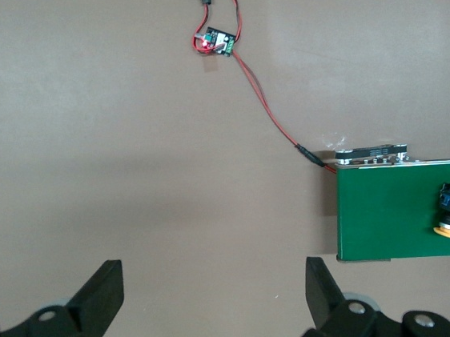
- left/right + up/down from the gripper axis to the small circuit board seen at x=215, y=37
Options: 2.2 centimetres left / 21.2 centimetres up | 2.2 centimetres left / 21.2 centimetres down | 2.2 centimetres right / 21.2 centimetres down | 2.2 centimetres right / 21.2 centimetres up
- 2.2 centimetres left / 21.2 centimetres up
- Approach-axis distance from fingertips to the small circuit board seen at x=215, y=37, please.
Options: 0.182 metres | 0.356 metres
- 0.356 metres
